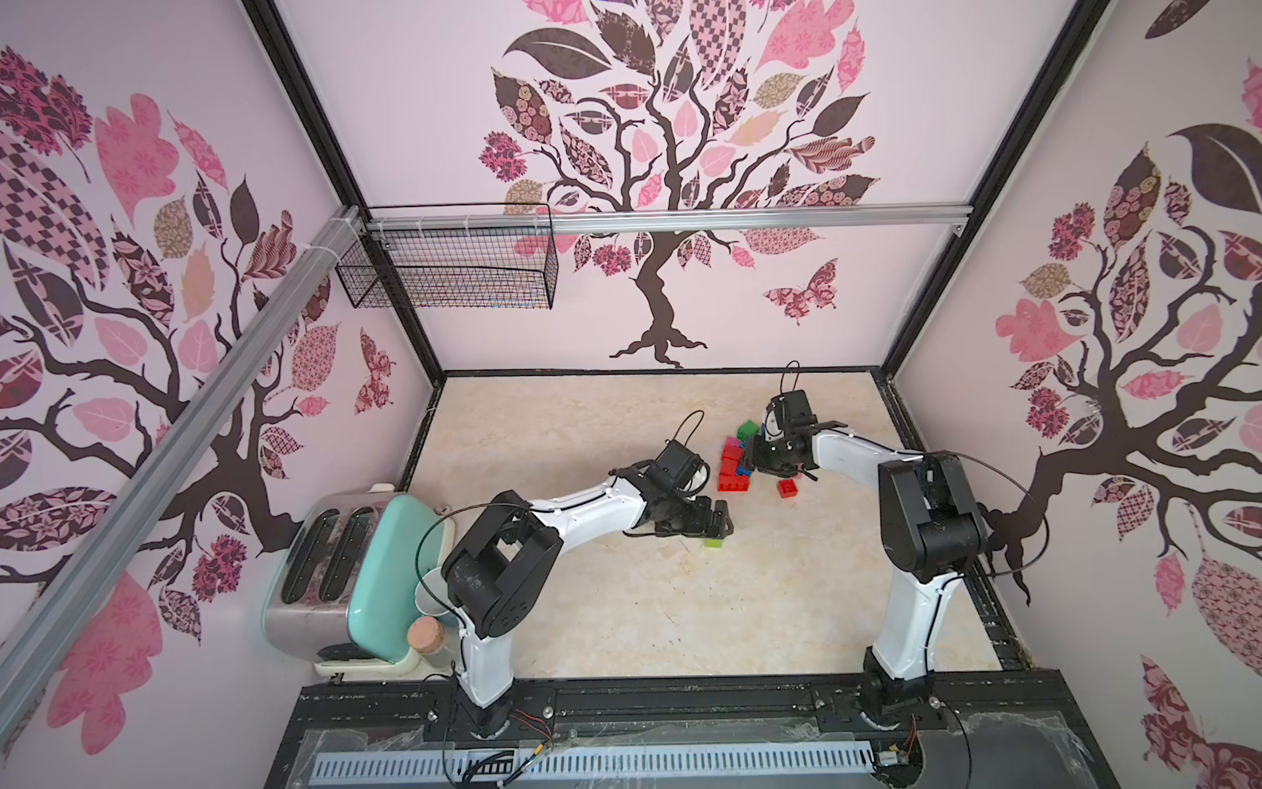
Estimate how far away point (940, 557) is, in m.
0.530
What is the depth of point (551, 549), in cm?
48.7
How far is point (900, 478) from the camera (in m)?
0.546
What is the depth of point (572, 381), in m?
1.225
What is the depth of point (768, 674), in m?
0.789
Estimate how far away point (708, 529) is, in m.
0.792
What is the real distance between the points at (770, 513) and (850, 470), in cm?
35.1
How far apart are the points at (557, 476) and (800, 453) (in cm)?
52.5
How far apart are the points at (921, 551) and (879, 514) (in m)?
0.064
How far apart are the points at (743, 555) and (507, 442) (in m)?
0.579
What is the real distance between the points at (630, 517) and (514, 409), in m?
0.628
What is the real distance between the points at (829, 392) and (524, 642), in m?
0.896
